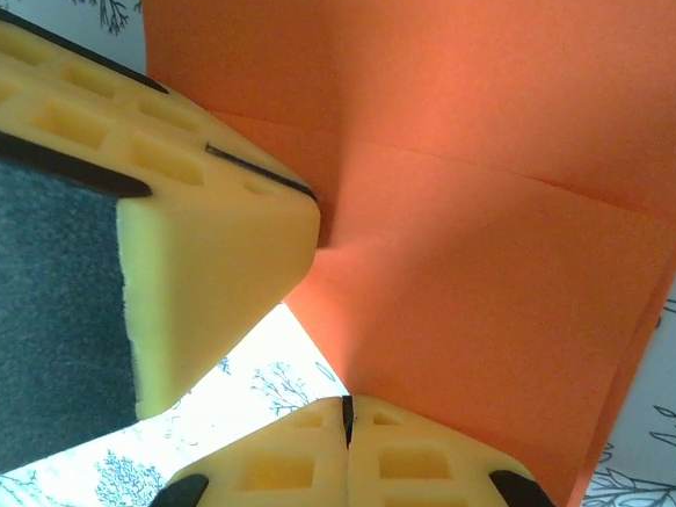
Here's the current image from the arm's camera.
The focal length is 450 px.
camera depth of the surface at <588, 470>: 3.0 inches
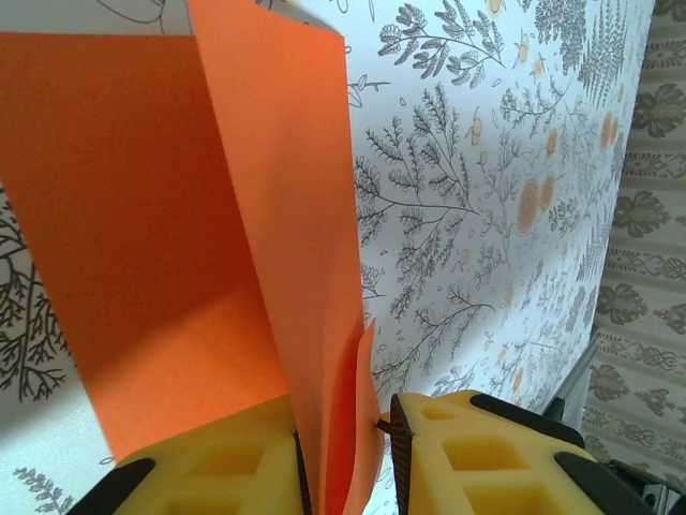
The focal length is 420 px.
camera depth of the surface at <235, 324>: 4.8 inches
